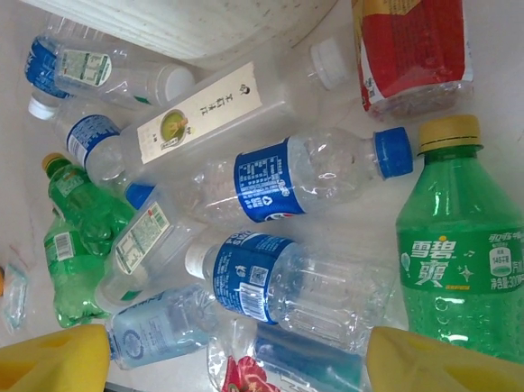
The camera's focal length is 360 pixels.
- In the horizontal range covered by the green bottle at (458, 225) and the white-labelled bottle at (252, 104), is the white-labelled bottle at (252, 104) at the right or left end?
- Left
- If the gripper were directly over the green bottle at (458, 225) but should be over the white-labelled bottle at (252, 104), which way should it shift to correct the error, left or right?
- Left
